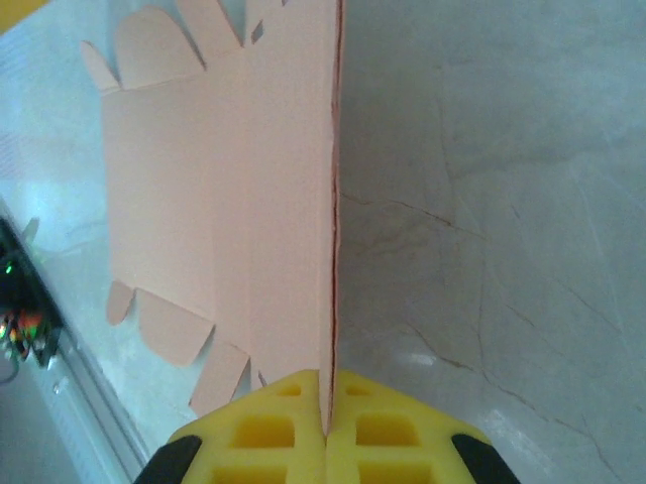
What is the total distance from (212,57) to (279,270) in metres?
0.124

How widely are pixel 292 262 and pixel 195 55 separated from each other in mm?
136

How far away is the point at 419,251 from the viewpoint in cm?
15.7

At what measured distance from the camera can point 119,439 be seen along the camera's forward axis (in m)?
0.333

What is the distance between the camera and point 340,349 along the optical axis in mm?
185

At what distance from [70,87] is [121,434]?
30.0 cm

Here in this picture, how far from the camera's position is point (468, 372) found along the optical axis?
0.149 meters

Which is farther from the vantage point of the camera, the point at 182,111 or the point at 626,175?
the point at 182,111

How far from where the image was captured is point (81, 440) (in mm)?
381

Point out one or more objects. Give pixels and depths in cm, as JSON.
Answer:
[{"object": "paper box", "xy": [222, 202], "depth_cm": 22.2}]

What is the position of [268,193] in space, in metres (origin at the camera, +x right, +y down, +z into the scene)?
(-0.024, -0.025, 0.196)

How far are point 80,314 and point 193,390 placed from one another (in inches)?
6.89

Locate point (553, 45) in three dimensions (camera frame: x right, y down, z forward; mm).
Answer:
(74, -62, 124)

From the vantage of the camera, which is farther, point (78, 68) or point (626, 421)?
point (78, 68)

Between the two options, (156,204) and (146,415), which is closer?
(156,204)

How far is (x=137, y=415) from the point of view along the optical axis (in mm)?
312

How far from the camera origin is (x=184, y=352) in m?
0.261

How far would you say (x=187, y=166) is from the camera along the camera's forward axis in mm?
240
